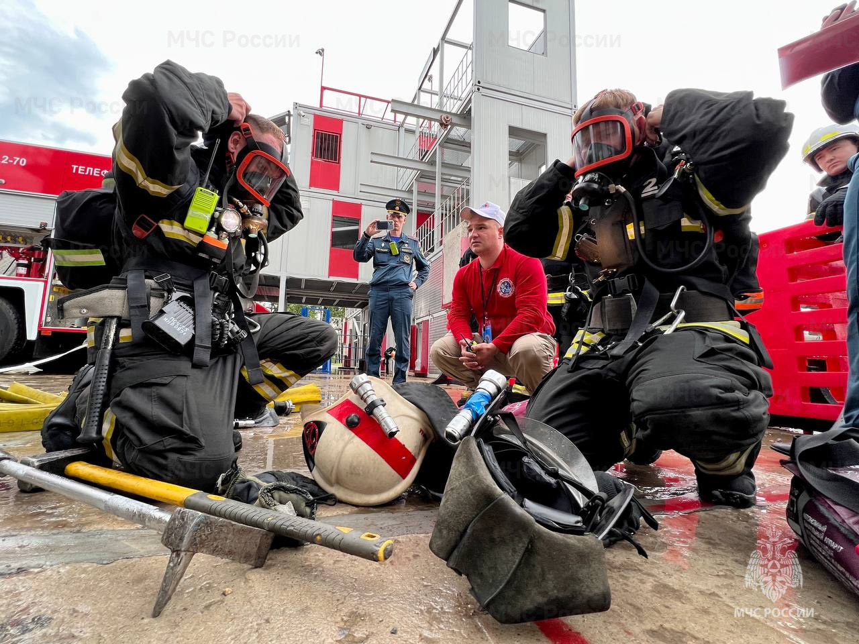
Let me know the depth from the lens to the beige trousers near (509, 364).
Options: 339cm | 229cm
229cm
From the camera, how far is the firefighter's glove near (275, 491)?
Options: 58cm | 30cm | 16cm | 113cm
113cm
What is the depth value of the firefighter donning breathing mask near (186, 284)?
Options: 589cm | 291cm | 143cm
143cm
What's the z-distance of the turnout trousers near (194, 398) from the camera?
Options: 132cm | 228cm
132cm
